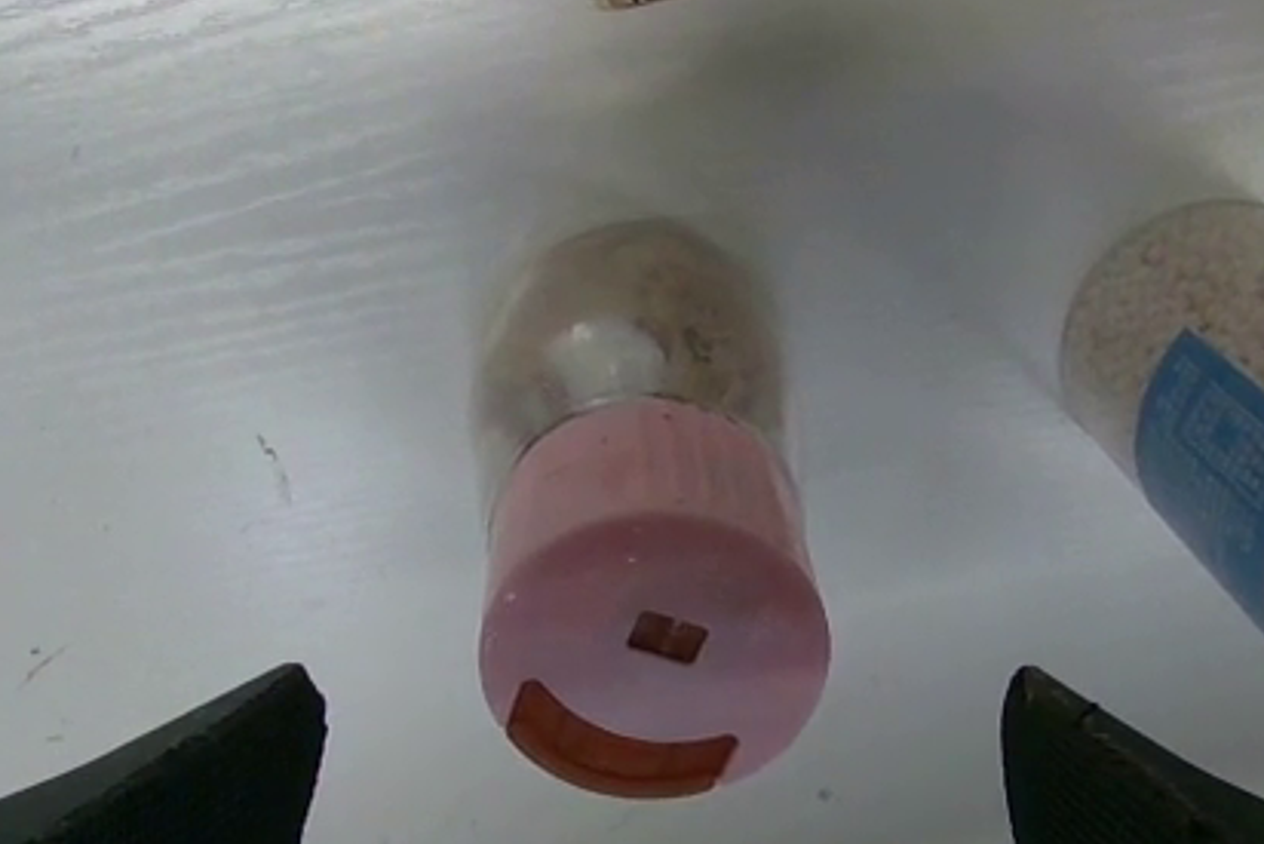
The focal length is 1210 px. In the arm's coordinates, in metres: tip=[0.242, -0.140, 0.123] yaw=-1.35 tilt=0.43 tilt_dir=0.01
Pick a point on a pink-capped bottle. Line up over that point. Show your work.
Pink-capped bottle: pixel (658, 642)
Where the gripper would land: (650, 647)
Gap right in the picture ≈ 0.001 m
Gap up in the picture ≈ 0.001 m
Picture right, in the arm's axes = (cos(yaw), sin(yaw)) = (cos(-1.35), sin(-1.35)) = (0.219, -0.976)
Picture up, in the arm's axes = (-sin(yaw), cos(yaw)) = (0.976, 0.219)
Move = gap right × picture right + gap up × picture up = 0.001 × (0.219, -0.976) + 0.001 × (0.976, 0.219) = (0.001, -0.001) m
Goal = tip + move = (0.242, -0.140) + (0.001, -0.001) = (0.243, -0.141) m
Distance to move = √(0.001² + (-0.001)²) = 0.001 m
Lined up before the move (within 0.02 m)? 0.001 < 0.02, so yes
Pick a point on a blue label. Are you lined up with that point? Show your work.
Blue label: pixel (1225, 455)
Where the gripper would land: (650, 647)
Gap right in the picture ≈ 0.093 m
Gap up in the picture ≈ 0.010 m
Picture right, in the arm's axes = (cos(yaw), sin(yaw)) = (cos(-1.35), sin(-1.35)) = (0.219, -0.976)
Picture up, in the arm's axes = (-sin(yaw), cos(yaw)) = (0.976, 0.219)
Move = gap right × picture right + gap up × picture up = 0.093 × (0.219, -0.976) + 0.010 × (0.976, 0.219) = (0.030, -0.089) m
Goal = tip + move = (0.242, -0.140) + (0.030, -0.089) = (0.272, -0.229) m
Distance to move = √(0.030² + (-0.089)²) = 0.094 m
Lined up (within 0.02 m)? 0.094 ≥ 0.02, so no
